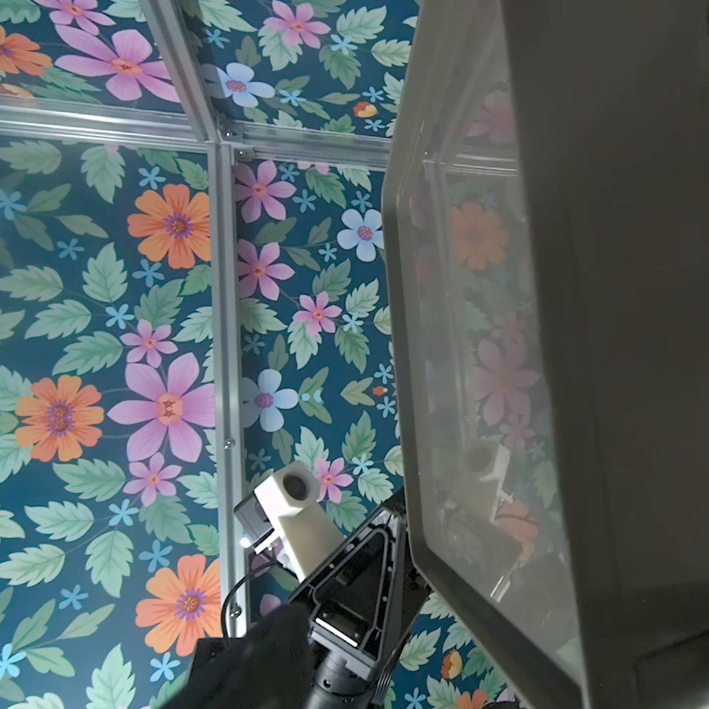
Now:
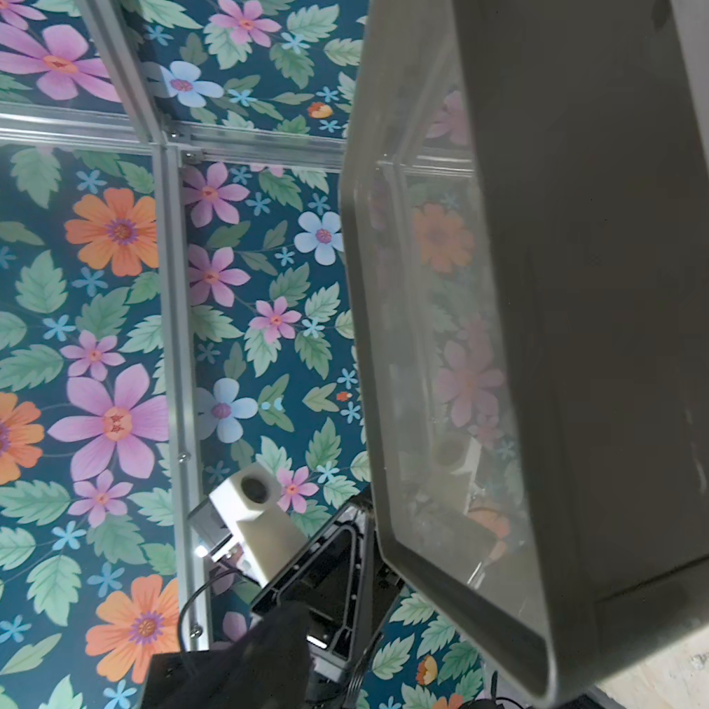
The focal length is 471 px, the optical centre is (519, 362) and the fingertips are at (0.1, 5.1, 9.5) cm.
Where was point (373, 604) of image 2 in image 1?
[402, 607]
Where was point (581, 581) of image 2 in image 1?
[617, 606]
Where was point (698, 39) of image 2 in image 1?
out of view
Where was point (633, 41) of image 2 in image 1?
[684, 43]
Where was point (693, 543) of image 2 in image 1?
out of view
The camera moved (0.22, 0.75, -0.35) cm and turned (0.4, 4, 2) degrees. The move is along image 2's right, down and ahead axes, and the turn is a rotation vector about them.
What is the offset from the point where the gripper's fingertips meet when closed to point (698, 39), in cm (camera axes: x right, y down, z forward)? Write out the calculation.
Same point in image 1: out of view, so can't triangulate
Estimated depth ≈ 14.0 cm
Right of the camera ≈ 5.3 cm
Down from the camera ≈ -9.0 cm
From the fingertips = (right, down, depth) − fingertips = (5.3, -9.0, 14.0) − (0.1, 5.1, 9.5) = (5.2, -14.1, 4.5) cm
Between the fingers? no
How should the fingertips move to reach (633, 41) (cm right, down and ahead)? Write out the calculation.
Same point in image 1: (684, 43)
Lens distortion: small, but non-square pixels can throw off triangulation
Estimated depth ≈ 12.7 cm
Right of the camera ≈ 3.1 cm
Down from the camera ≈ -8.1 cm
From the fingertips = (right, down, depth) − fingertips = (3.1, -8.1, 12.7) − (0.1, 5.1, 9.5) = (3.0, -13.2, 3.2) cm
Between the fingers? no
